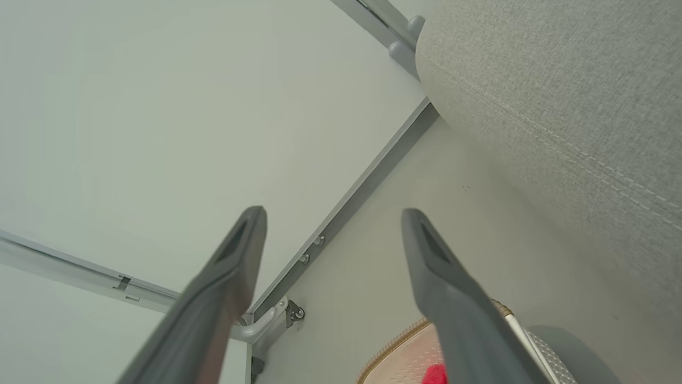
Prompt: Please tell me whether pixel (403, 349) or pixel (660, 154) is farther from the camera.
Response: pixel (403, 349)

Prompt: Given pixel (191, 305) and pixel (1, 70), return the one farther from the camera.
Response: pixel (1, 70)

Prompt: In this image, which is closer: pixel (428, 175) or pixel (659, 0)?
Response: pixel (659, 0)

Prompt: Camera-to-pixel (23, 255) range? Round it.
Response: 85 cm

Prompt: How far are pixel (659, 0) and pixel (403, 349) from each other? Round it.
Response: 47 cm

